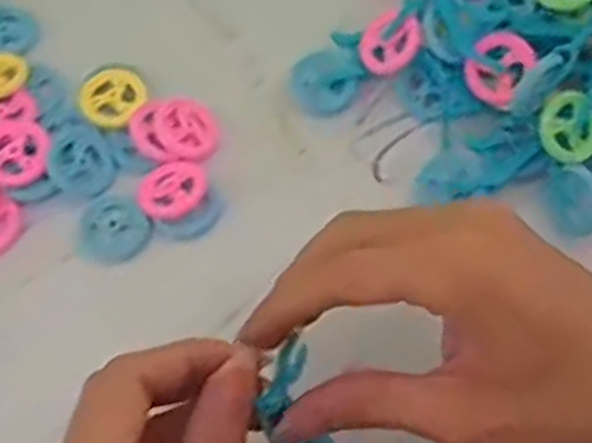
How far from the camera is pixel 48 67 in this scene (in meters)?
0.411

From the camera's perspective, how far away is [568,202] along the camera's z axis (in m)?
0.377

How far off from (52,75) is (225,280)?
12.9 centimetres

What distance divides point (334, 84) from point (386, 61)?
0.086ft

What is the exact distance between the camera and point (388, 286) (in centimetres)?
26.7

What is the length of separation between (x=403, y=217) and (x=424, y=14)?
0.442 ft

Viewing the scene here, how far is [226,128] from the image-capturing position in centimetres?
39.6

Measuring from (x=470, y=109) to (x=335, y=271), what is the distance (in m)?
0.140

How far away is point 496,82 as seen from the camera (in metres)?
0.380

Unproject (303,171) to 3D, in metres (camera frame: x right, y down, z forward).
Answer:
(0.003, -0.022, 0.396)

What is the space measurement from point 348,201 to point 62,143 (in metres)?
0.126

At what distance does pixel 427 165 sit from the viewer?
1.283 ft

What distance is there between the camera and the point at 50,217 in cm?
38.0

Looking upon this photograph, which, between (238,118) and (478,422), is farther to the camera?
(238,118)

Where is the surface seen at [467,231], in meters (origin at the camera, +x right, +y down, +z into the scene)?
(0.053, 0.003, 0.274)

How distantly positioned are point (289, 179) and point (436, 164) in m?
0.065

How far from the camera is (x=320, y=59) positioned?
0.408 m

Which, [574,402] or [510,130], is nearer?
[574,402]

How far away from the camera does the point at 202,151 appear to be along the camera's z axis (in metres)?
0.391

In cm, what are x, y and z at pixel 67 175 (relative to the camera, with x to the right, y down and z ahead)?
(-9.7, -2.0, 37.9)

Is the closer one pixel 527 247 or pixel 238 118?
pixel 527 247
